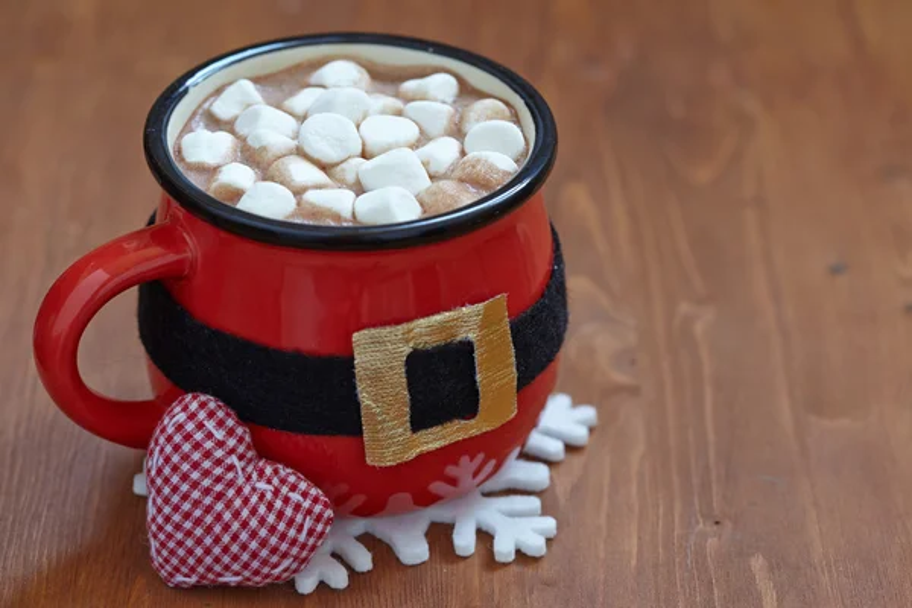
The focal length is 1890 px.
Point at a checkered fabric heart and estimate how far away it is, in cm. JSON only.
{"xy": [225, 503], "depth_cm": 39.7}
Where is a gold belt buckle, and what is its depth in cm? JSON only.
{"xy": [395, 386], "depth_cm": 38.9}
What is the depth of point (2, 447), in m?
0.448
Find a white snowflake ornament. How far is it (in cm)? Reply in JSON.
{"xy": [453, 508], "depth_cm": 43.3}
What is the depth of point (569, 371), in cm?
48.3
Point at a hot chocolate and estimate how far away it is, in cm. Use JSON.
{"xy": [351, 143], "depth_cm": 41.2}
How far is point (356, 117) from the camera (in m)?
0.422
